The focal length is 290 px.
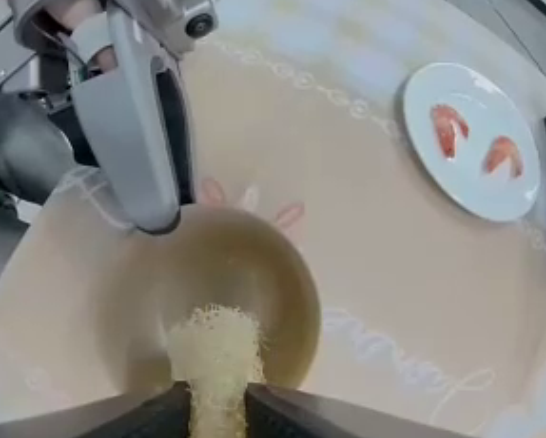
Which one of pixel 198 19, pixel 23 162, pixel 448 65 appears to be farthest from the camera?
pixel 23 162

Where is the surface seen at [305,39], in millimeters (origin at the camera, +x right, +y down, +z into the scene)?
(35, -172, 259)

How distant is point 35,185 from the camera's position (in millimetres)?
376

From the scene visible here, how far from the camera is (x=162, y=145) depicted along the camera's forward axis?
0.399 feet

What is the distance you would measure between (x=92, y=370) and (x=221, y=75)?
257 mm

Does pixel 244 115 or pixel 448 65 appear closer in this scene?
pixel 244 115

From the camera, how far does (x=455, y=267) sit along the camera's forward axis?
214 mm

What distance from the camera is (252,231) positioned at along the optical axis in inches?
6.09

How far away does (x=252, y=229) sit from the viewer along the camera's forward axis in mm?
154

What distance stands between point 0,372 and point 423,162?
38.4cm

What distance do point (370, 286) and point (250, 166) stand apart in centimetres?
12.2

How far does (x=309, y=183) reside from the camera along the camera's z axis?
21.6 cm

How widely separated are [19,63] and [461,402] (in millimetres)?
381

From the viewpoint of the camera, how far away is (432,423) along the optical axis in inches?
7.06

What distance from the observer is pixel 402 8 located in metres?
0.296

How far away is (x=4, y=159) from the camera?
304mm

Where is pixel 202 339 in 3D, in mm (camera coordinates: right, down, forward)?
(-28, 49, 108)

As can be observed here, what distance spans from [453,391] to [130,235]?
0.272m

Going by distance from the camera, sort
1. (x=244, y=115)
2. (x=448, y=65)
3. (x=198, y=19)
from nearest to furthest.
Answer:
(x=198, y=19), (x=244, y=115), (x=448, y=65)

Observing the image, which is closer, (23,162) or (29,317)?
(29,317)

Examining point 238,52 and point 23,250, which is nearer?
point 23,250

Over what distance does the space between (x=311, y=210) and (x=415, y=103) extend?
0.459 feet

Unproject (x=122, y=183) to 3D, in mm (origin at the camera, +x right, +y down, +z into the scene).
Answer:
(-68, -17, 120)
